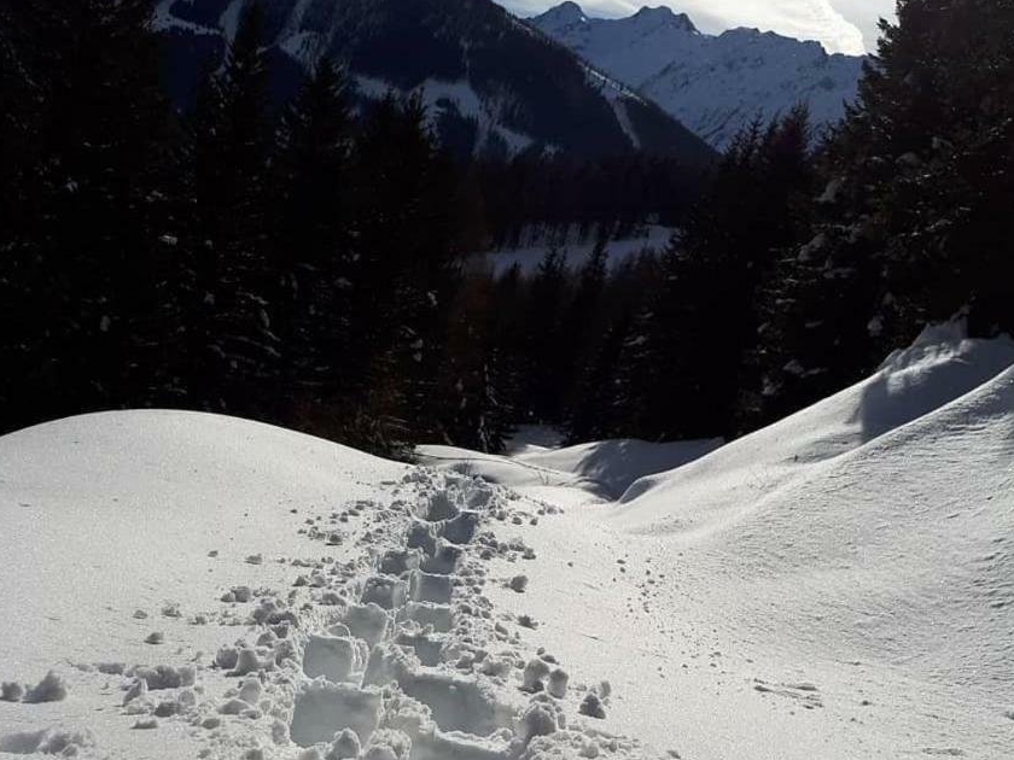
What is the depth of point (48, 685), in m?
3.90
